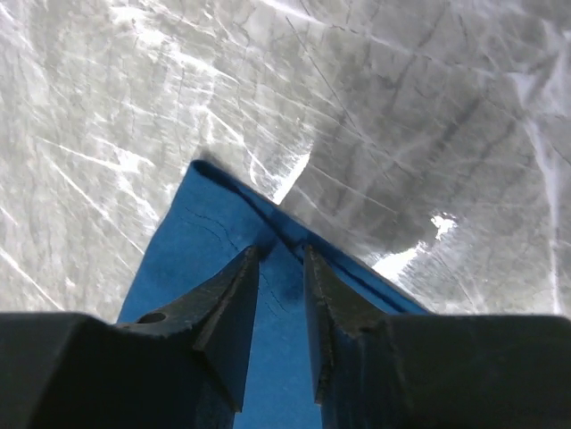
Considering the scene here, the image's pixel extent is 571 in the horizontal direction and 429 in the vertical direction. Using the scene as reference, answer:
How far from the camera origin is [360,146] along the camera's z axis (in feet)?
0.40

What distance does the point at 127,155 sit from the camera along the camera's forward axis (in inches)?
6.32

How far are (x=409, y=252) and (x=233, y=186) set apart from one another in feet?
0.25

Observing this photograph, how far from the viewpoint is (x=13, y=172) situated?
0.637ft

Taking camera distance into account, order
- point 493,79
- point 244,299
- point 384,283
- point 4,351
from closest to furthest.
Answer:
point 4,351 < point 493,79 < point 244,299 < point 384,283

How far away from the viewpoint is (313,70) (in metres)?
0.12

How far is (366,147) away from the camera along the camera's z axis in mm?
123

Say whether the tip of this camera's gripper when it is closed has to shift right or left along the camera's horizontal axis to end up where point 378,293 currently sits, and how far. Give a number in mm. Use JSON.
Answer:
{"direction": "right", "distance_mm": 42}

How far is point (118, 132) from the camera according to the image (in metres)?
0.16

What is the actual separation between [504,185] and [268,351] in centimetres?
13.7

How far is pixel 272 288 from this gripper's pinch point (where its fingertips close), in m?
0.03

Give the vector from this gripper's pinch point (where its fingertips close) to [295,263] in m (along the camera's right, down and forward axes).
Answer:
(0.007, 0.004, 0.006)

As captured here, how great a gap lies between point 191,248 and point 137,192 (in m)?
0.04

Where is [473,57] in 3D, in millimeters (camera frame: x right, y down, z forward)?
(52, -45, 100)

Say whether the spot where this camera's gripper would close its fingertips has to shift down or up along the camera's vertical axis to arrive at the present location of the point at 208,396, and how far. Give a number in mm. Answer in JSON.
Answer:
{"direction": "down", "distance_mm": 23}

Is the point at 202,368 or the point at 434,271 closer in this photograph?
the point at 202,368

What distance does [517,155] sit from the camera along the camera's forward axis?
108mm

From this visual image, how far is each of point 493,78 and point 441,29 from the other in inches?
0.82

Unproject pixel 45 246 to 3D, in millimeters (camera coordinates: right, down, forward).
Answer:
(-156, 21, 218)

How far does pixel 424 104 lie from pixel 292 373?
14.8 cm

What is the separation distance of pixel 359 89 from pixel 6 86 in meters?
0.17

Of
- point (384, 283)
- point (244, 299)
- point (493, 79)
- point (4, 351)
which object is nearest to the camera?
point (4, 351)

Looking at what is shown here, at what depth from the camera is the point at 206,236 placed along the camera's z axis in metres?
0.17

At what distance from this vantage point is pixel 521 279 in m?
0.13

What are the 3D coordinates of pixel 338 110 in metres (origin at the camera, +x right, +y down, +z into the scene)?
(0.016, -0.035, 0.120)

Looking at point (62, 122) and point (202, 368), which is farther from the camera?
point (62, 122)
